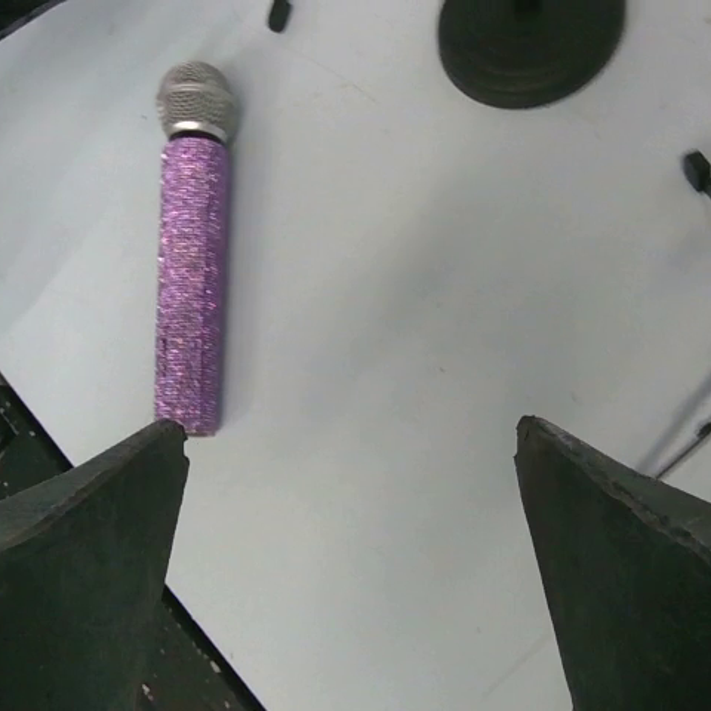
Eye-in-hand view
At full length, the purple microphone near <193, 252> measures close to 23.1 cm.
The purple microphone near <193, 252> lies at roughly 38.1 cm from the camera.
Measured across, the purple microphone near <193, 252> comes to 4.1 cm.
